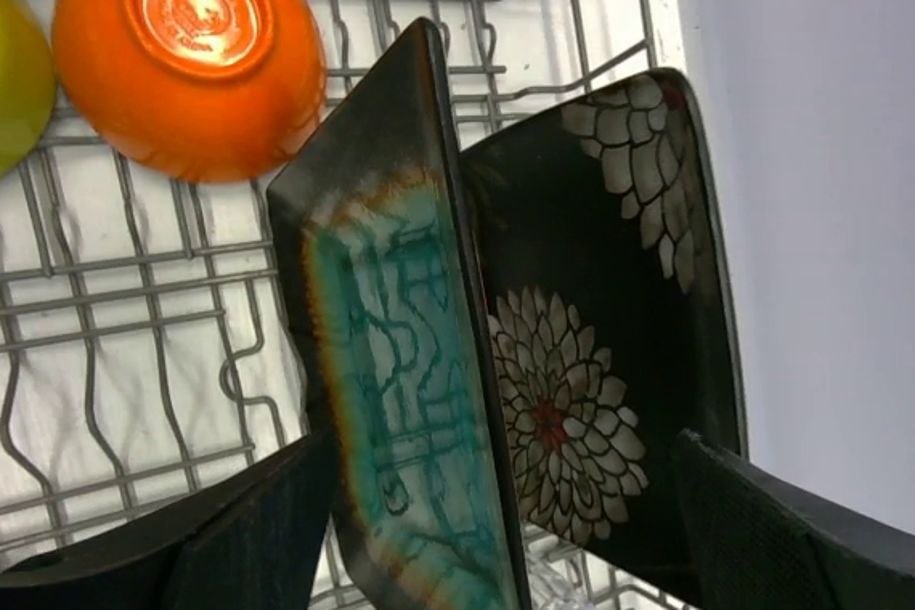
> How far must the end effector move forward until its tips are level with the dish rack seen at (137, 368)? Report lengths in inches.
It's 4.0 in.
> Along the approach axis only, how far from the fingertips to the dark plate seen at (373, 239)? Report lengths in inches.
3.0 in forward.
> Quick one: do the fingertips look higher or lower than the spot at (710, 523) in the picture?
In the picture, the fingertips appear higher than the spot at (710, 523).
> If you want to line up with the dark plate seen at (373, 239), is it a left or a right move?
left
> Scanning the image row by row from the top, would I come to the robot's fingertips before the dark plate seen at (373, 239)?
No.
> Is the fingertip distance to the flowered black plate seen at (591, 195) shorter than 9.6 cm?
no
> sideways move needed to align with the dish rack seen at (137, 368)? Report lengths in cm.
17.3 cm to the left, more or less.
